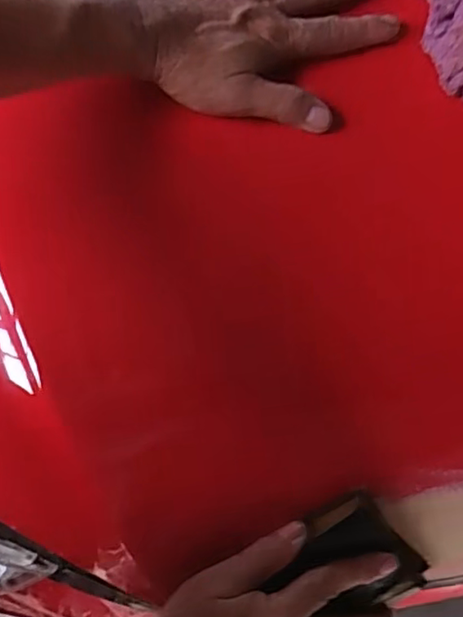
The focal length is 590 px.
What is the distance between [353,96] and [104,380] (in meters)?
0.301

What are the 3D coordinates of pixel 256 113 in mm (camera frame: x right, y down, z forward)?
(17, -130, 422)

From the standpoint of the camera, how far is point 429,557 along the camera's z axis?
1.322ft

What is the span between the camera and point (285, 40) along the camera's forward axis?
0.428 meters

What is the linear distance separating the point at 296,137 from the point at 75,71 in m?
0.153

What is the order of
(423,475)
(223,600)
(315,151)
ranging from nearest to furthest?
(223,600), (423,475), (315,151)

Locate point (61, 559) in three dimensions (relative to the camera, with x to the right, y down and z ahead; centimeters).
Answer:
(-12.4, 18.3, 41.4)

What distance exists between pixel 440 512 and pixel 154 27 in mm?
374

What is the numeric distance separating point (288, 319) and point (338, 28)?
211mm

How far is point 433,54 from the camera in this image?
1.449 ft

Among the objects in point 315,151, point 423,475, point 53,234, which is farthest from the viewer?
point 53,234

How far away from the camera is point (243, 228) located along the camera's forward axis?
18.97 inches

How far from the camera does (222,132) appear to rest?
44.4cm

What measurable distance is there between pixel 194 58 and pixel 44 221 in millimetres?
172

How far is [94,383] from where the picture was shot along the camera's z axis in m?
0.517

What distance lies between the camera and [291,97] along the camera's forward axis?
42.0 centimetres

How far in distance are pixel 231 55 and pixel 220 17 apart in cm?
2.9

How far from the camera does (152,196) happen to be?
0.476m

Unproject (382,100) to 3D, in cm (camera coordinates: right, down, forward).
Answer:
(10.9, -14.6, 44.5)

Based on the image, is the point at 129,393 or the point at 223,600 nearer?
the point at 223,600

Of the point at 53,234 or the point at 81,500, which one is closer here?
the point at 81,500

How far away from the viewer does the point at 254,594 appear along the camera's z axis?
0.357 m

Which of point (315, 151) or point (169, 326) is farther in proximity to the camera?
point (169, 326)
